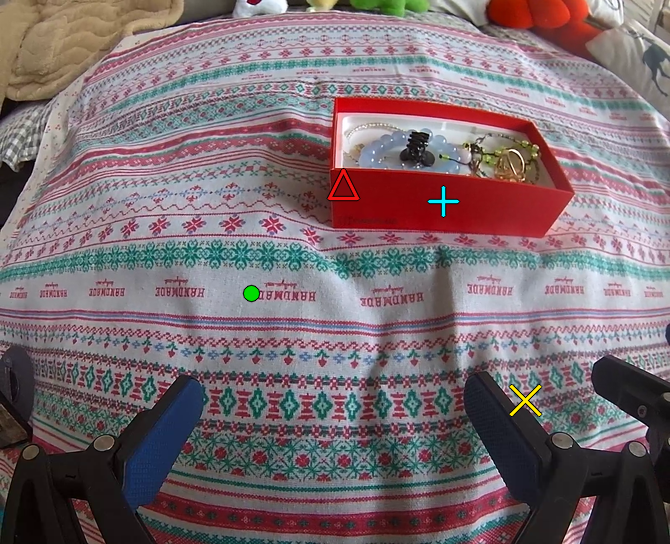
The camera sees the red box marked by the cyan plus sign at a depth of 195 mm.
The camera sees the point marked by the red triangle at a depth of 188 mm.
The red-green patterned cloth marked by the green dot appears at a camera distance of 192 mm.
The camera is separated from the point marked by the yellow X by 157 mm.
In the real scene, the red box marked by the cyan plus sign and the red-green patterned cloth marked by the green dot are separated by 142 mm, point to point.
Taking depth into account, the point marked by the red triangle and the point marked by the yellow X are 181 mm apart.
